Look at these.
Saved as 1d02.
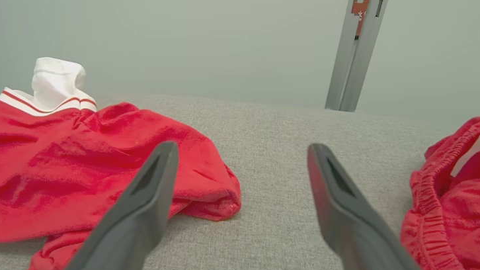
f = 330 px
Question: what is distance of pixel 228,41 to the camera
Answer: 28.9 in

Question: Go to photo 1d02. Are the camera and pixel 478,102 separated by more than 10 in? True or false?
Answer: true

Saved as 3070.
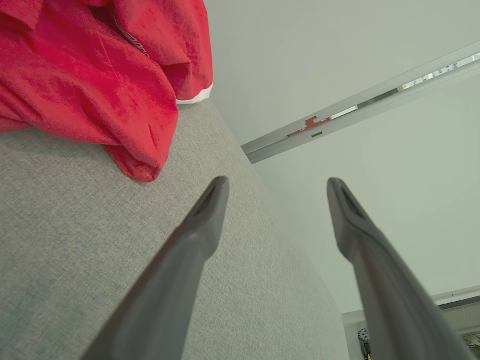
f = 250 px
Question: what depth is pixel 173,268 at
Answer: 2.7 in

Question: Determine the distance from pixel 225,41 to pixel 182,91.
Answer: 18.0 in

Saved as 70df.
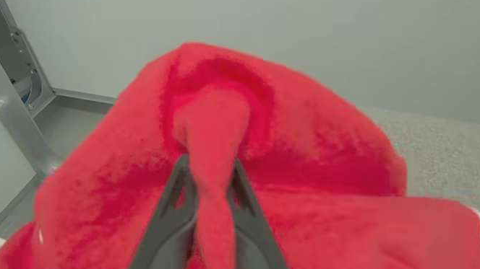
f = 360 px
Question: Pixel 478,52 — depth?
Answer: 19.6 in

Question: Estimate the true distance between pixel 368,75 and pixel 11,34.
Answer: 27.8 in

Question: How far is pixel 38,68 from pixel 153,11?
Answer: 14.2 in

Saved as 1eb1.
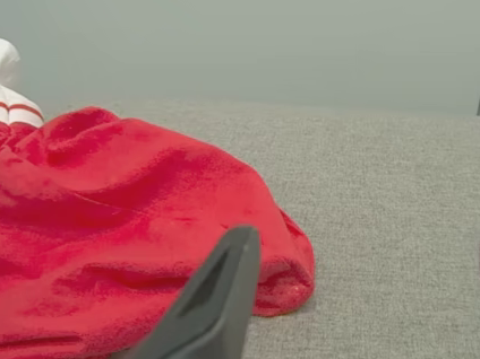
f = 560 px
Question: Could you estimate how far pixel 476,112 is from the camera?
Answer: 28.4 in

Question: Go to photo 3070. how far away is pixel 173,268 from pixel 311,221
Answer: 34.4 in

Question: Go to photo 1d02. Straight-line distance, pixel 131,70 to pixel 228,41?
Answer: 9.9 in

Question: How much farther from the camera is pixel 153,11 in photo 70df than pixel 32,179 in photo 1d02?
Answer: 13.4 in

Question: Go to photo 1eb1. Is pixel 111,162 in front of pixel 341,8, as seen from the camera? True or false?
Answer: true

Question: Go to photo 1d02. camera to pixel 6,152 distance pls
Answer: 10.9 in

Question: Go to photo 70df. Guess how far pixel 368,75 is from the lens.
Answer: 22.1 in

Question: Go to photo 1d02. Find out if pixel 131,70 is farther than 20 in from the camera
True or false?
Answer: true

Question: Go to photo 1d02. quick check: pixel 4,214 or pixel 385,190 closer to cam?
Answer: pixel 4,214

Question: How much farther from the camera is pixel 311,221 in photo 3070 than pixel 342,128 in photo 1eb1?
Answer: 18.6 in

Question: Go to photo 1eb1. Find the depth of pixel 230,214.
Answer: 10.0 in

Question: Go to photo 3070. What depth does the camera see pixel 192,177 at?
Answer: 11.4 in

